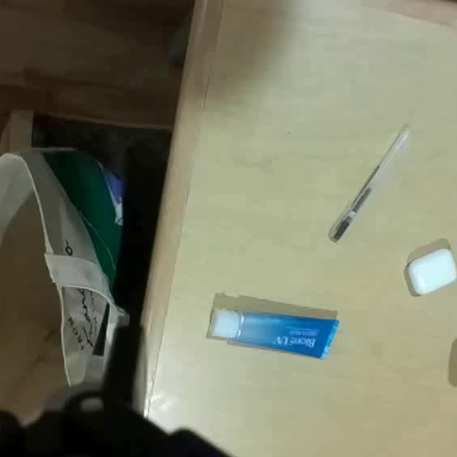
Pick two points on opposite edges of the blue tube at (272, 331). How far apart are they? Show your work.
Real size ~ 14.3 cm
Opposite edges: (213, 323), (332, 340)
Size in the image = sqrt((332 - 213)**2 + (340 - 323)**2) = 120 px
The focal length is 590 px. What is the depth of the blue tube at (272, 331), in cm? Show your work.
Depth = focal length * real size / size in the image = 590 * 14.3 / 120 = 70.3 cm
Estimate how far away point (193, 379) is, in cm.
70.6
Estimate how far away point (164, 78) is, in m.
1.377
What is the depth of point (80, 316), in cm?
67.3
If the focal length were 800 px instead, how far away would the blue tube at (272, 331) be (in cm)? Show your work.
Depth = focal length * real size / size in the image = 800 * 14.3 / 120 = 95.3 cm
